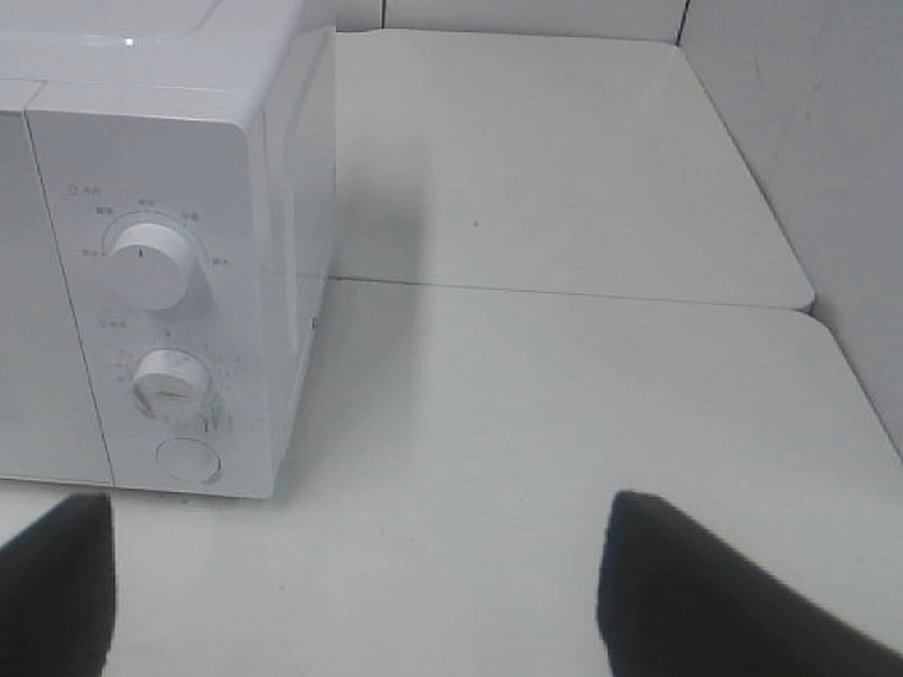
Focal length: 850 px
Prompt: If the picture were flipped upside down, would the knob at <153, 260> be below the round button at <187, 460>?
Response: yes

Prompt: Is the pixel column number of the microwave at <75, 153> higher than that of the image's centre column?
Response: no

